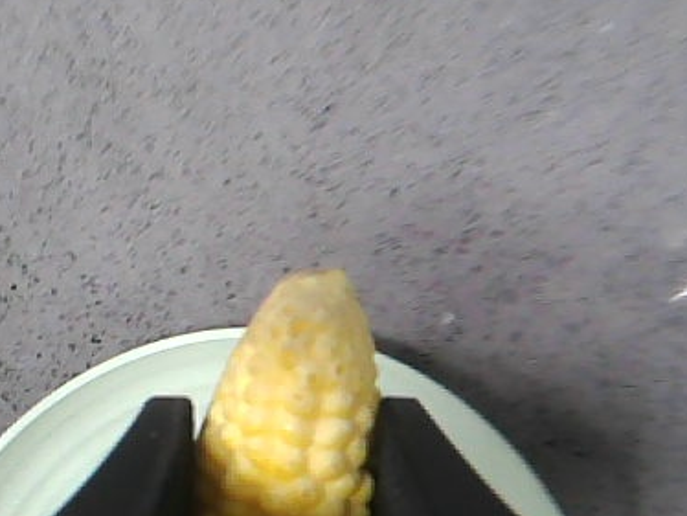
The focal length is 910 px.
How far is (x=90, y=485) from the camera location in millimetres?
91

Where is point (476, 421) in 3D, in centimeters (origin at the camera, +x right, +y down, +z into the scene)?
(3.9, 4.8, 27.2)

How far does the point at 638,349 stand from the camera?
12.46 inches

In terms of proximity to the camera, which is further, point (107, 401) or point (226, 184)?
point (226, 184)

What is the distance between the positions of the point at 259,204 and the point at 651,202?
14.0cm

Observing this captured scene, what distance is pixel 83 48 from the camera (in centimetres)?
32.5

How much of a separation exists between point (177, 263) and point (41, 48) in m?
0.096

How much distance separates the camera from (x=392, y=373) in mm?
267

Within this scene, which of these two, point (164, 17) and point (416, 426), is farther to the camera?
point (164, 17)

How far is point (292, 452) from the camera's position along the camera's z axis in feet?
0.345

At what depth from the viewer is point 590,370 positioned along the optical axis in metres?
0.311

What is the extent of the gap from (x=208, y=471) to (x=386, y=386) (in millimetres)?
161

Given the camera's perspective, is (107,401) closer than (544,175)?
Yes

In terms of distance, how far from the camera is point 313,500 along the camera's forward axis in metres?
0.105

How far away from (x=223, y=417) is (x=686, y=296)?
0.826 feet

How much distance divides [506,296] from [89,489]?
238 millimetres

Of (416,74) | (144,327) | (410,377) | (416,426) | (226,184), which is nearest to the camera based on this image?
(416,426)

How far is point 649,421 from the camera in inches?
12.20

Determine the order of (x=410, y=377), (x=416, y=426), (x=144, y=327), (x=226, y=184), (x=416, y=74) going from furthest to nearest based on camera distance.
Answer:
(x=416, y=74) > (x=226, y=184) > (x=144, y=327) > (x=410, y=377) > (x=416, y=426)

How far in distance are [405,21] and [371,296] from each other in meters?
0.110

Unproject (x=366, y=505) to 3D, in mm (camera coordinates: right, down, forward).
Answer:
(3, 29, 109)

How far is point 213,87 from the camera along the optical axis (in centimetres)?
32.7

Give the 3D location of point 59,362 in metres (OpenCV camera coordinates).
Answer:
(-0.091, 0.034, 0.289)
